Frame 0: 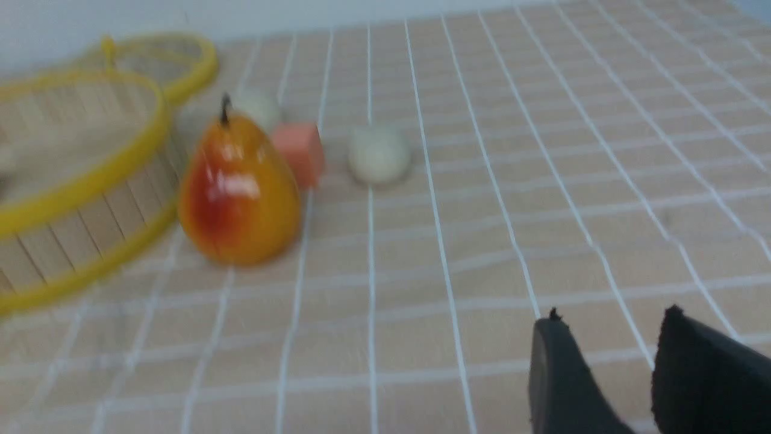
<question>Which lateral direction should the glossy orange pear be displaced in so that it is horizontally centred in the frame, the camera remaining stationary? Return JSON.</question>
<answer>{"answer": "right"}</answer>
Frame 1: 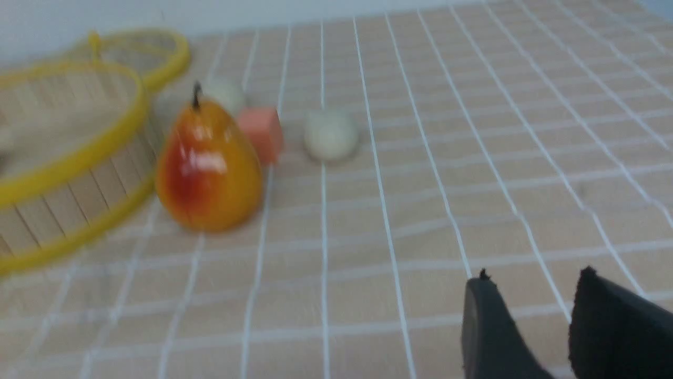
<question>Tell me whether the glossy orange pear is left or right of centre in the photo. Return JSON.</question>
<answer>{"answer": "left"}</answer>
